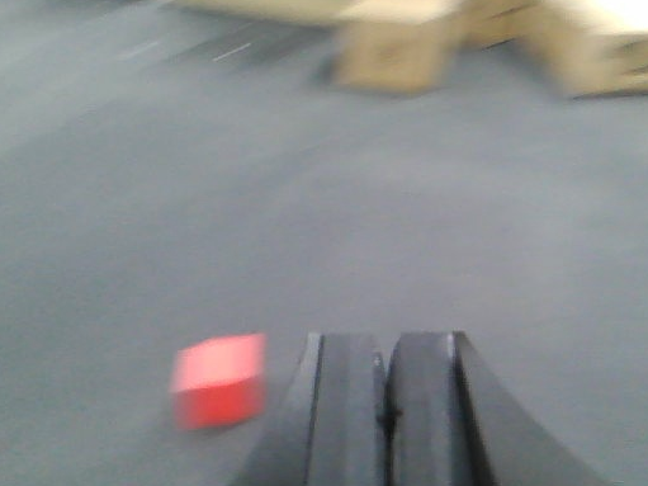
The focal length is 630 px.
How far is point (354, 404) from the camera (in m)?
0.096
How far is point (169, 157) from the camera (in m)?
0.668
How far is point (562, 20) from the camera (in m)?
0.830
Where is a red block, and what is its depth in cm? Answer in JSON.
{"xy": [218, 385], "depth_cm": 36.7}
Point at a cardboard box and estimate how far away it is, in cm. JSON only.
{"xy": [398, 32], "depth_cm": 76.7}
